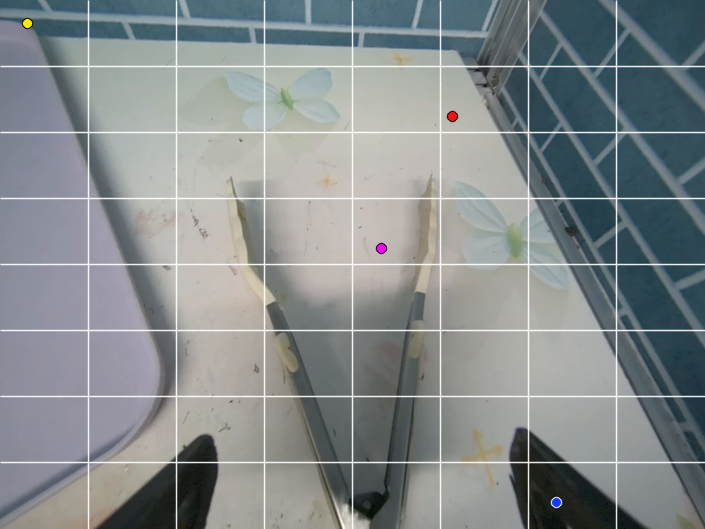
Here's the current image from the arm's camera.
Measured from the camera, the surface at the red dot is 0.310 meters away.
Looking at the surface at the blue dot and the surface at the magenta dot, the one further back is the surface at the magenta dot.
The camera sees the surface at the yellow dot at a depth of 0.304 meters.
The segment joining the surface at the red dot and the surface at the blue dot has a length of 0.314 meters.
